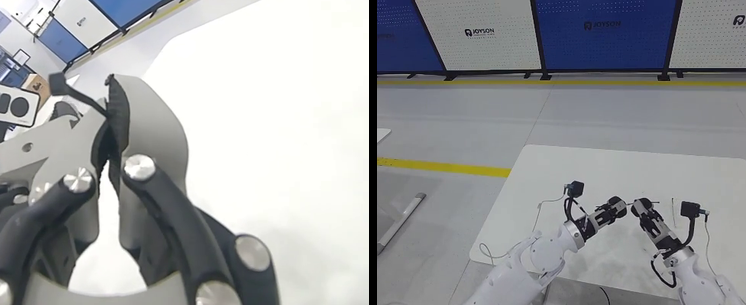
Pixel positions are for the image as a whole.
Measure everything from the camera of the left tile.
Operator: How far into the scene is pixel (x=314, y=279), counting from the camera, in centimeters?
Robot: It's roughly 24.4 centimeters from the lens.
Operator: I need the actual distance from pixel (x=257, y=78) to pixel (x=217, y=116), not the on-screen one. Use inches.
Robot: Close to 2.9 inches.
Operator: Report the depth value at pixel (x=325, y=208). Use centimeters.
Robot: Approximately 26.3 centimeters.
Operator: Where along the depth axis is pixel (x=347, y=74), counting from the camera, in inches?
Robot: The camera is 12.3 inches from pixel (x=347, y=74).
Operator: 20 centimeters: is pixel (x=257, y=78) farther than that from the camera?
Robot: Yep.
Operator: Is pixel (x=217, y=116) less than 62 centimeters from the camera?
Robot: Yep.
